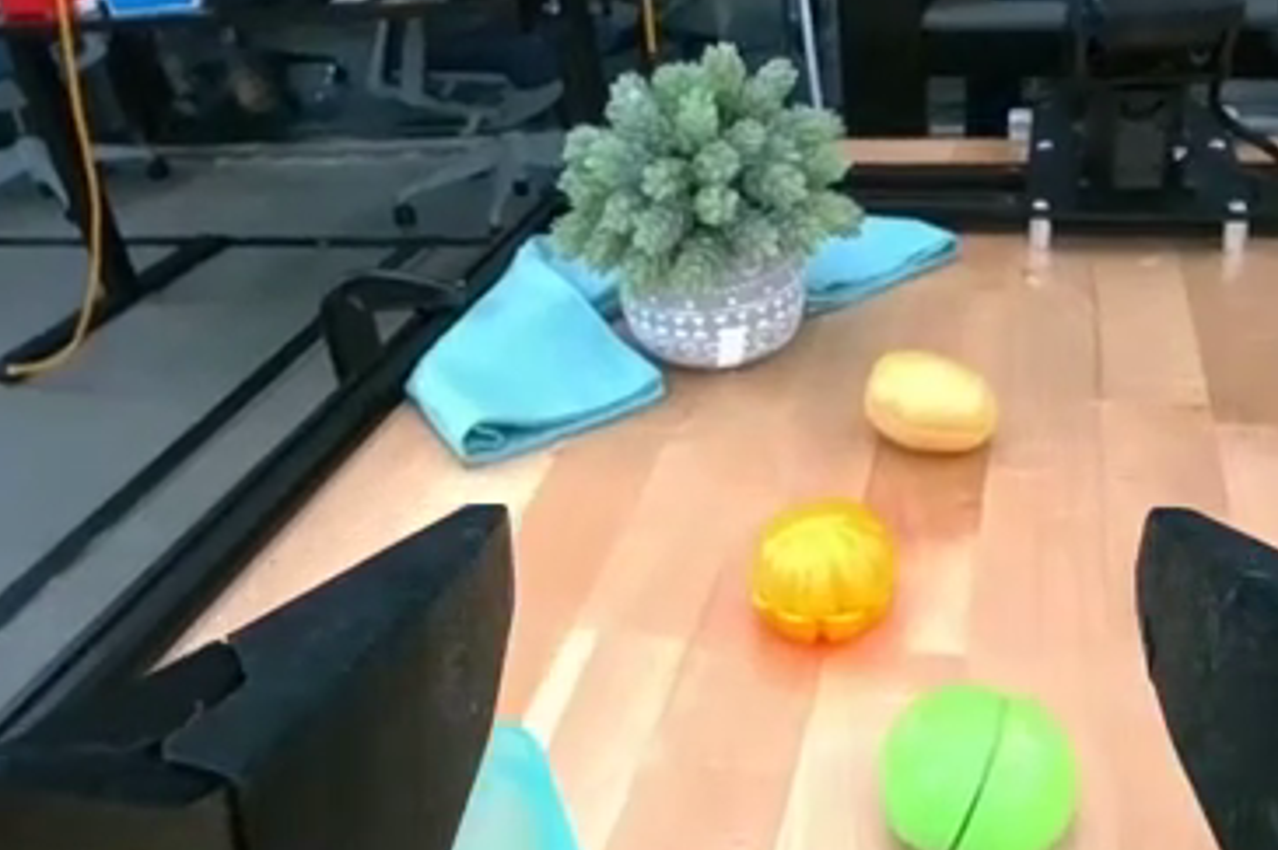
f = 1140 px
the orange fruit grip opening:
0.050 meters
the orange fruit vs the green ball farther:
the orange fruit
